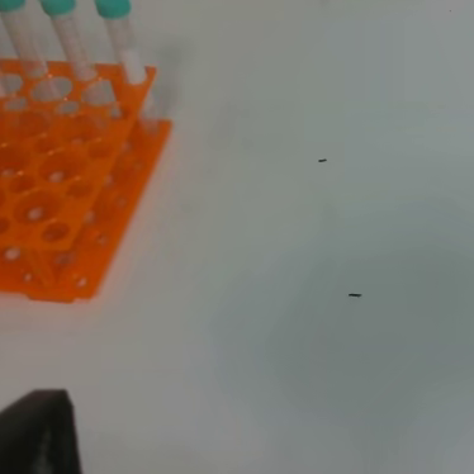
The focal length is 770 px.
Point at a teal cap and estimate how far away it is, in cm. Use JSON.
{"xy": [112, 1], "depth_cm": 49.8}
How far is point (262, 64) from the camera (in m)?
0.64
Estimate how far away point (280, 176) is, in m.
0.55
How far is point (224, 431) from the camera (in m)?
0.42
